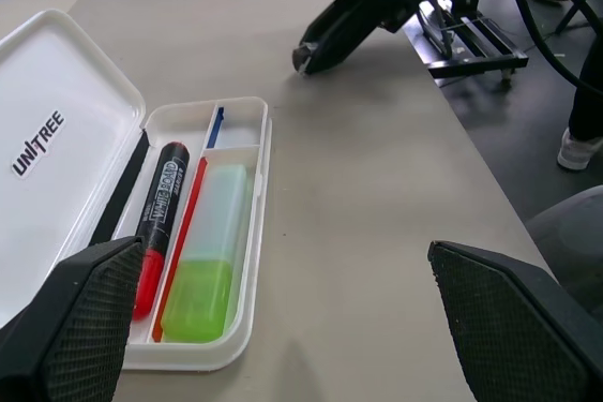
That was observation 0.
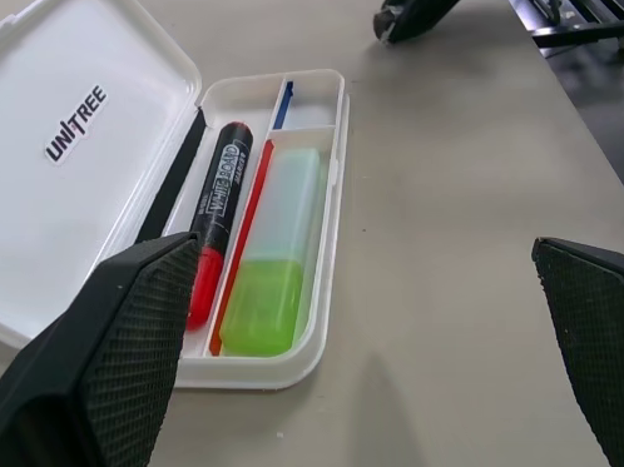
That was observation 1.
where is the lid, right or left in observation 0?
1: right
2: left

2

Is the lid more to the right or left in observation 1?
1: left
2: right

1

